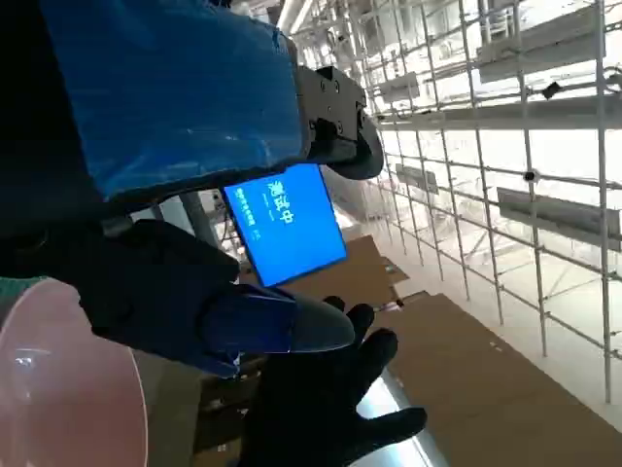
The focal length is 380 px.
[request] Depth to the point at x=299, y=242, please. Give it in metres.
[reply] 1.48 m
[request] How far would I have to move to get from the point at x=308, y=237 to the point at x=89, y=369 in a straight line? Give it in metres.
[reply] 1.18 m
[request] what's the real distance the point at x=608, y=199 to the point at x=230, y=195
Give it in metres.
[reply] 2.69 m
